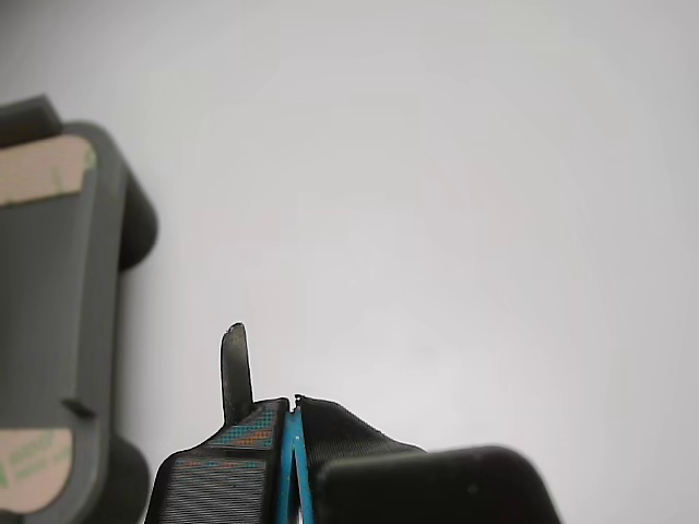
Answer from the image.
<question>Tell me the distance from the camera to the surface at <234, 223>.
(A) 14.9cm
(B) 66.1cm
(C) 31.4cm
(D) 139.2cm</question>
<answer>C</answer>
<question>From this vantage point, how far off is the surface at <516, 191>?
(A) 179.9cm
(B) 99.6cm
(C) 55.2cm
(D) 30.6cm</question>
<answer>D</answer>
<question>Would you say the surface at <122, 44> or the surface at <305, 193> is farther from the camera?
(A) the surface at <305, 193>
(B) the surface at <122, 44></question>
<answer>B</answer>
